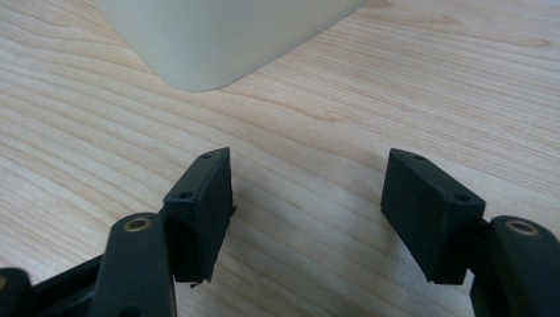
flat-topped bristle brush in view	N.
